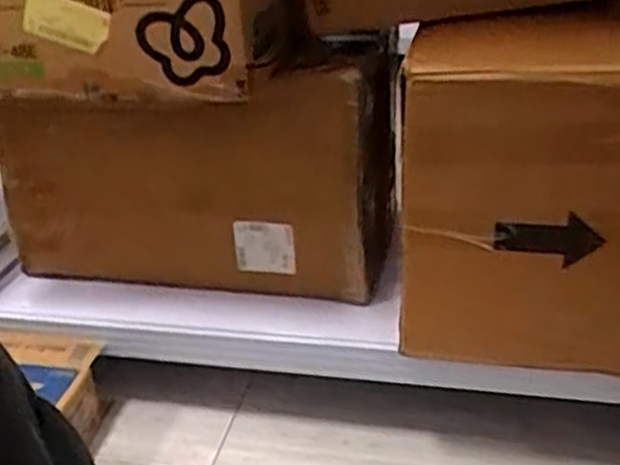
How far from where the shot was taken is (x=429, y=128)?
0.789m

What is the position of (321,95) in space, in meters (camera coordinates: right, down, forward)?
(0.013, -0.164, 0.927)

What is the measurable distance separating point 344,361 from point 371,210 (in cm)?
25.5

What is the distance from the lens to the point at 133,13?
82.0 centimetres

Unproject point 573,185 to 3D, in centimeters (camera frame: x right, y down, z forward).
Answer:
(25.6, -4.6, 76.6)

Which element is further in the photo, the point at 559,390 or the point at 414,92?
the point at 559,390

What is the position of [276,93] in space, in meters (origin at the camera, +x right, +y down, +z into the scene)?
(-0.042, -0.173, 0.965)

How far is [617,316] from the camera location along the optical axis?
84.3 cm

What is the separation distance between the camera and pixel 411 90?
76.6 cm

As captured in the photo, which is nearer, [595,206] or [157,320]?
[595,206]

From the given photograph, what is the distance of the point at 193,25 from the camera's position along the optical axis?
813mm

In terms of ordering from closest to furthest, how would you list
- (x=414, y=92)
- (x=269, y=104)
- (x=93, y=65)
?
(x=414, y=92) < (x=93, y=65) < (x=269, y=104)

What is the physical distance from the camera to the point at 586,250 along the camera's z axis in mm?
805

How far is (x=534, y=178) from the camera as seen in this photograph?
77.4 cm

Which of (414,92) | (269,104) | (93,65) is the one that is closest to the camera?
(414,92)

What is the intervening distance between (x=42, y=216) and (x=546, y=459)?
0.741m

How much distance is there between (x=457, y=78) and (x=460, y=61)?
19 millimetres

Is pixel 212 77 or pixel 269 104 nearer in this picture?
pixel 212 77

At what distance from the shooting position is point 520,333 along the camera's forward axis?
94.2 cm

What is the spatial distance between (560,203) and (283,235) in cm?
35.5

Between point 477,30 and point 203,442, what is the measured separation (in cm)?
61.2

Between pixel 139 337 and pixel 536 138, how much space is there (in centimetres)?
55.0

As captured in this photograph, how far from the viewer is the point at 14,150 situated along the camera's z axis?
3.449 feet
